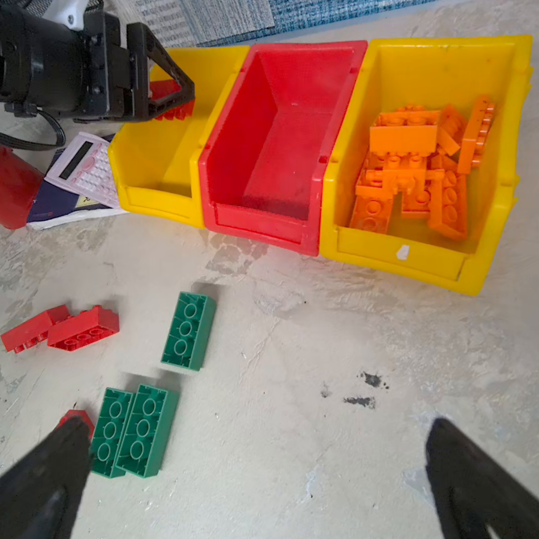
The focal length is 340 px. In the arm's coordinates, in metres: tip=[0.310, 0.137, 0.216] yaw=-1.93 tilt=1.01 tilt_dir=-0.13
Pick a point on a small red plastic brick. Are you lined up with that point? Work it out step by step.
Small red plastic brick: at (30, 333)
Spot straight below the gripper: (343, 448)
Error right in the picture ≈ -0.316 m
Error up in the picture ≈ 0.106 m
Picture right, in the arm's axes = (cos(yaw), sin(yaw)) = (cos(-1.93), sin(-1.93)) = (-0.352, -0.936)
Picture up, in the arm's axes = (-sin(yaw), cos(yaw)) = (0.936, -0.352)
Move = error right × picture right + error up × picture up = -0.316 × (-0.352, -0.936) + 0.106 × (0.936, -0.352) = (0.210, 0.258) m
Target = tip + move = (0.310, 0.137) + (0.210, 0.258) = (0.520, 0.395) m
Distance to move = √(0.210² + 0.258²) = 0.333 m
Lined up (within 0.02 m)? 0.333 ≥ 0.02, so no
